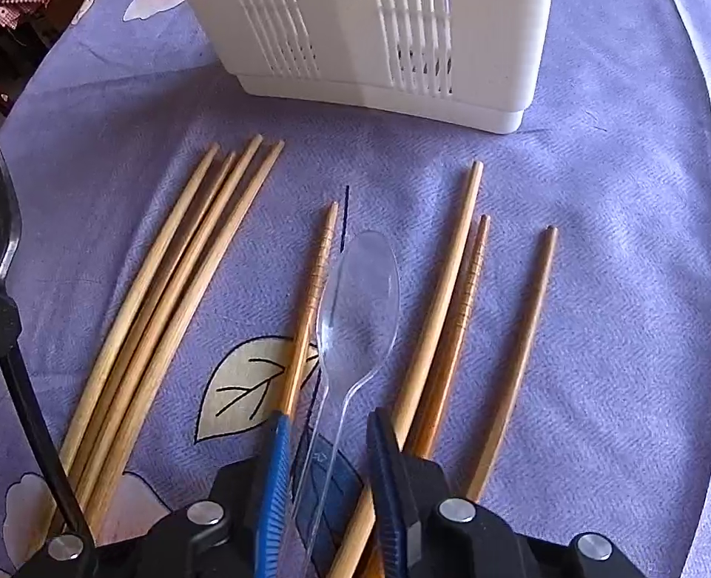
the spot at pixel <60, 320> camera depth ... 18 cm
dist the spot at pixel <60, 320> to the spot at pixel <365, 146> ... 16 cm
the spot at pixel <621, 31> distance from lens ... 19 cm
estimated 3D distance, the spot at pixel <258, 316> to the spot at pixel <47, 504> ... 13 cm
